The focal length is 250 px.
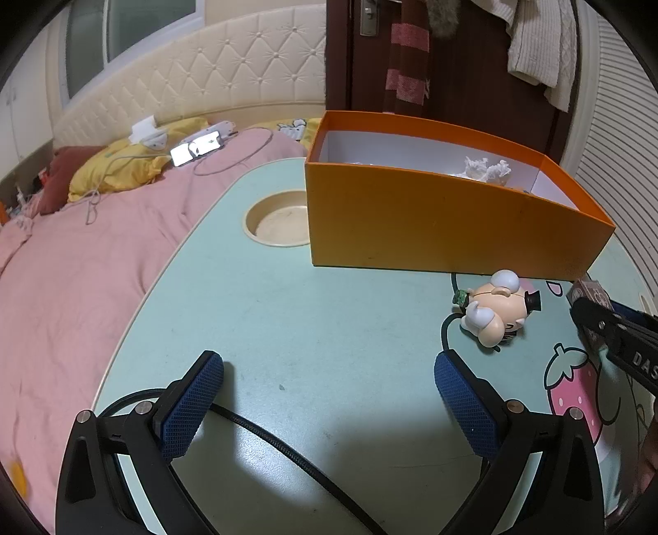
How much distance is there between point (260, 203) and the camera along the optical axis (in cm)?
21.1

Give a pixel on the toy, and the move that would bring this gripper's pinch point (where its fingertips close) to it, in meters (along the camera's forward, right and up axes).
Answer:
(498,311), offset (-0.028, 0.082, 0.020)

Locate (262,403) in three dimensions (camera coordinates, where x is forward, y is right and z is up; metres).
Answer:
(0.100, -0.029, -0.055)

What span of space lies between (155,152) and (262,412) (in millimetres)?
749

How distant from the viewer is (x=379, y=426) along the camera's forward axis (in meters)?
0.093

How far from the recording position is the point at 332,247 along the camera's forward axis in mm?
144

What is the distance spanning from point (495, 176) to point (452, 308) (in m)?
0.132

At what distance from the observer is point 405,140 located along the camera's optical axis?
197mm

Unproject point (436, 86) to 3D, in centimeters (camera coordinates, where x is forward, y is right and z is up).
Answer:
(50.9, 30.0, 54.3)

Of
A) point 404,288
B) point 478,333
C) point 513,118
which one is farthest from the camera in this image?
point 513,118

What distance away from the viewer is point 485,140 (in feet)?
0.593

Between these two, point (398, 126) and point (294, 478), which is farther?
point (398, 126)

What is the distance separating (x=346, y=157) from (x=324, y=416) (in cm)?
21.0

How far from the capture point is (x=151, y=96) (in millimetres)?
607

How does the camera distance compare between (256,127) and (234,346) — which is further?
(256,127)

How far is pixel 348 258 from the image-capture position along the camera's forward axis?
0.493 feet

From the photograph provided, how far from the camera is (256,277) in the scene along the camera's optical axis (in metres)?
0.151

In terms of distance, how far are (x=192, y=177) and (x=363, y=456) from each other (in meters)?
0.611
